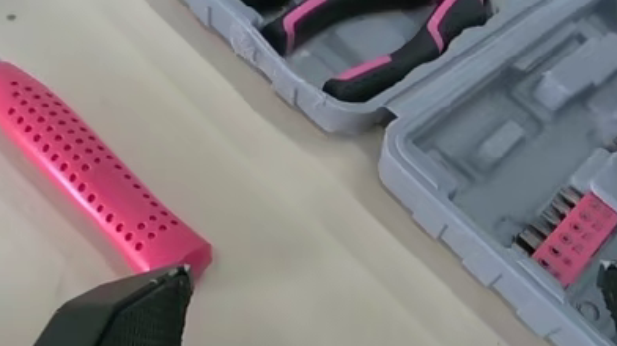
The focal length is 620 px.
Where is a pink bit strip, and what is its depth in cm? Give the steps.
Location: (568, 249)
Edge pixels: (561, 224), (595, 253)
Apparent size = √((595 − 561)² + (253 − 224)²) = 45 px
True size ≈ 1.6 cm
Depth = focal length × true size ÷ apparent size = 620 × 1.6 ÷ 45 = 22.0 cm
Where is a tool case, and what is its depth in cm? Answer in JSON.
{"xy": [513, 118], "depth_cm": 25.7}
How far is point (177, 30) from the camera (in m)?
0.256
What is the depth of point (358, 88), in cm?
23.9
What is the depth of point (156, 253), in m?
0.190
